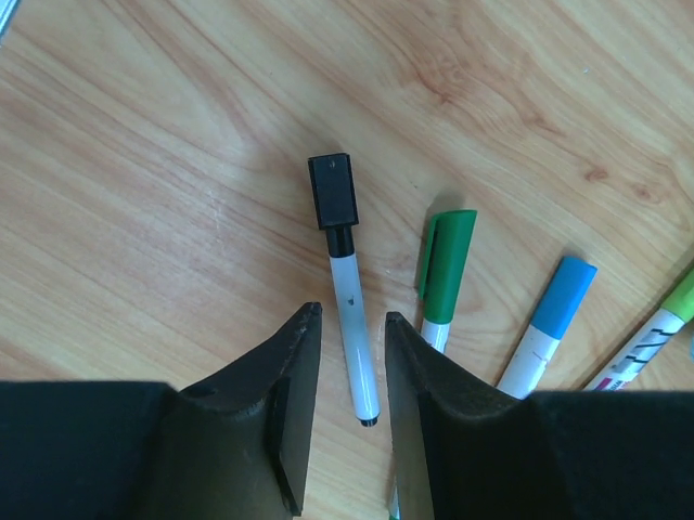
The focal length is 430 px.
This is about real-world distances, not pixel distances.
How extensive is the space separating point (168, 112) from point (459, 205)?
10.2 centimetres

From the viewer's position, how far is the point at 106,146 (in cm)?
13.3

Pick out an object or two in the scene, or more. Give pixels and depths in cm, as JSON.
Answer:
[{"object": "blue cap", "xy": [564, 296], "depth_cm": 15.9}, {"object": "black cap", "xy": [332, 192], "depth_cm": 13.4}, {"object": "black-capped marker", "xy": [348, 313], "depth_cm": 14.9}, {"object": "green cap", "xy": [447, 250], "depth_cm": 14.6}]

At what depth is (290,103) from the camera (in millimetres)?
136

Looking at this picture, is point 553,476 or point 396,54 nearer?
point 553,476

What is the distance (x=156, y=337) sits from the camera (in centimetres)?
15.3

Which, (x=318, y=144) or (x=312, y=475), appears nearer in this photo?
(x=318, y=144)

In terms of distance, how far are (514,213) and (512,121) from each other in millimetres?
33

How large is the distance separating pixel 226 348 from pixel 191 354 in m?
0.013

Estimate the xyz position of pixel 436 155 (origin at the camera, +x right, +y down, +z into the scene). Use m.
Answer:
(0.029, -0.037, 0.146)

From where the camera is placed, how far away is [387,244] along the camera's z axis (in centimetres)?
15.3

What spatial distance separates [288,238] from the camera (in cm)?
14.9

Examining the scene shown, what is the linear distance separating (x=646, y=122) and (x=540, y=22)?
5.5 centimetres

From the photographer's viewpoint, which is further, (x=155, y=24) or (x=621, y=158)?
(x=621, y=158)

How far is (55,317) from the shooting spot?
14.7 cm

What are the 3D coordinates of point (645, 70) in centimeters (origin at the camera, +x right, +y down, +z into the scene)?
(10.2, -6.7, 14.6)

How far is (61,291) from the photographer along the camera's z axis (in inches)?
5.69

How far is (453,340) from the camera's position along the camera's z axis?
0.554 ft
